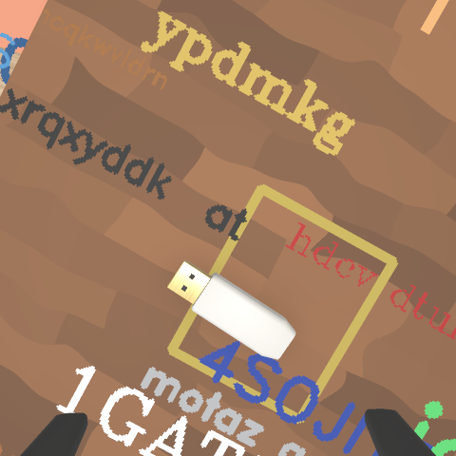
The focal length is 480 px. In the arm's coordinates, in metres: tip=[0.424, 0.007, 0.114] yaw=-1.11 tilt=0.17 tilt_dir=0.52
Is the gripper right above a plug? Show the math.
Plug: at (233, 311)
Where the gripper would land: (230, 323)
Offset right in the picture ≈ 0.001 m
Offset up in the picture ≈ 0.005 m
Picture right, in the arm's axes = (cos(yaw), sin(yaw)) = (cos(-1.11), sin(-1.11)) = (0.445, -0.896)
Picture up, in the arm's axes = (-sin(yaw), cos(yaw)) = (0.896, 0.445)
Move = offset right × picture right + offset up × picture up = 0.001 × (0.445, -0.896) + 0.005 × (0.896, 0.445) = (0.005, 0.001) m
Target = tip + move = (0.424, 0.007) + (0.005, 0.001) = (0.429, 0.008) m
Length of the move = √(0.005² + 0.001²) = 0.005 m
Lined up (within 0.02 m)? 0.005 < 0.02, so yes
